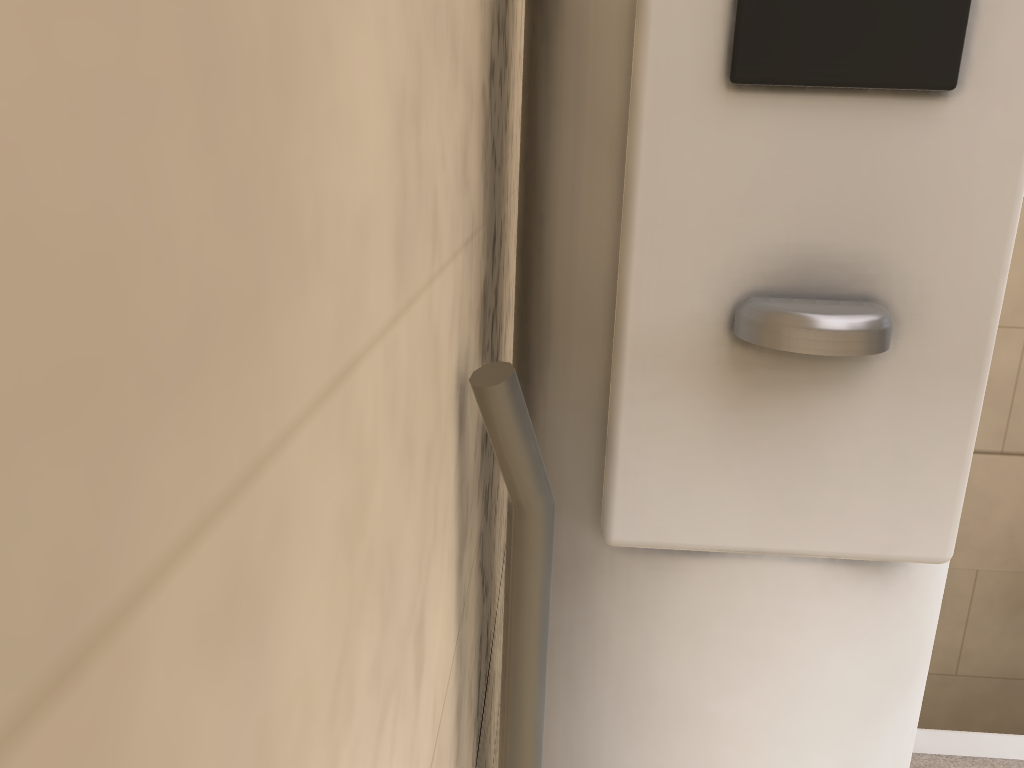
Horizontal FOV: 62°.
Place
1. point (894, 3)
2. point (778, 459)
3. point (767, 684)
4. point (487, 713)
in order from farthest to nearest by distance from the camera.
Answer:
1. point (487, 713)
2. point (767, 684)
3. point (778, 459)
4. point (894, 3)

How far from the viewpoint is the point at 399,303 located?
309 mm

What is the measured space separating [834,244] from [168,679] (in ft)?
1.725

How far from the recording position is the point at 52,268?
9.4cm

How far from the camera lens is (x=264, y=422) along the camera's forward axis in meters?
0.167

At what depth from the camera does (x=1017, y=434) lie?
1.834 m

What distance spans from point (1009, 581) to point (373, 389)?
208.4 centimetres

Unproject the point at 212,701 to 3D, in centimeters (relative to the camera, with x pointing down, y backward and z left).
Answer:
(5.5, -14.7, 5.2)

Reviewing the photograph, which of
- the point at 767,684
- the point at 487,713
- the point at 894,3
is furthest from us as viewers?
the point at 487,713

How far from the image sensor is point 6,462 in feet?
0.288

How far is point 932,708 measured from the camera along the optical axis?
6.662ft

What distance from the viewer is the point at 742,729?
673 millimetres

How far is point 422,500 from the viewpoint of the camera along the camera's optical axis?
15.44 inches

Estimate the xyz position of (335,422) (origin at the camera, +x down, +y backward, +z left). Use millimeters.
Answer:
(10, -224, 47)

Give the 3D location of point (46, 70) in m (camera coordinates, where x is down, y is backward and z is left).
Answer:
(-0.034, -0.091, 0.050)

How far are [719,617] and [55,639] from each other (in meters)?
0.610

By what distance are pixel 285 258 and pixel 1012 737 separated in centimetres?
156.9

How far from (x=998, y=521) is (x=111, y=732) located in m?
2.129

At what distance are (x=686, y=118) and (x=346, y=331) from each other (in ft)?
1.260

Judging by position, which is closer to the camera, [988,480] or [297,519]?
[297,519]

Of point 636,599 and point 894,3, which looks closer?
point 894,3

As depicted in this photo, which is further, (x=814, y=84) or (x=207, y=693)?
(x=814, y=84)

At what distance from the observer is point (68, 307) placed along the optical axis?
0.320 ft
